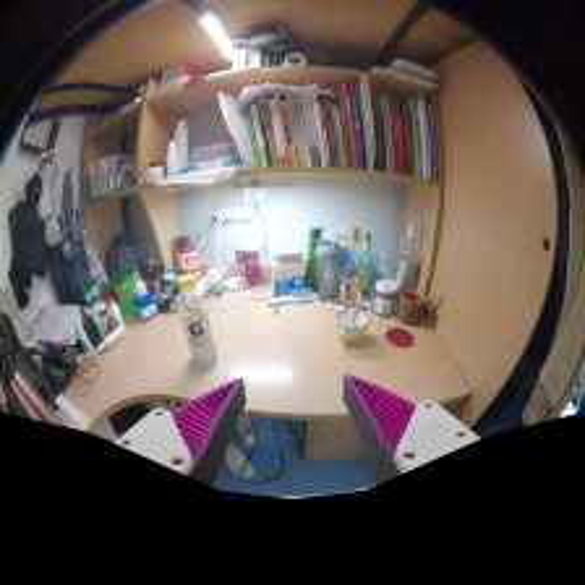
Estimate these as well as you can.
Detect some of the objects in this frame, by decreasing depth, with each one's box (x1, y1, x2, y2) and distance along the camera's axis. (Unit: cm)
- green glass bottle: [306, 227, 324, 292], 91.6 cm
- red white canister: [175, 243, 201, 274], 88.0 cm
- gray shaker bottle: [316, 240, 342, 300], 76.8 cm
- brown mug: [397, 290, 428, 326], 67.2 cm
- red round coaster: [387, 326, 415, 347], 65.6 cm
- white cup: [337, 311, 368, 345], 58.7 cm
- book: [373, 107, 387, 172], 56.4 cm
- book: [300, 94, 321, 167], 53.9 cm
- book: [259, 97, 279, 167], 52.0 cm
- book: [269, 97, 290, 167], 51.7 cm
- book: [379, 94, 394, 172], 48.6 cm
- clear plastic bottle: [178, 274, 217, 368], 46.3 cm

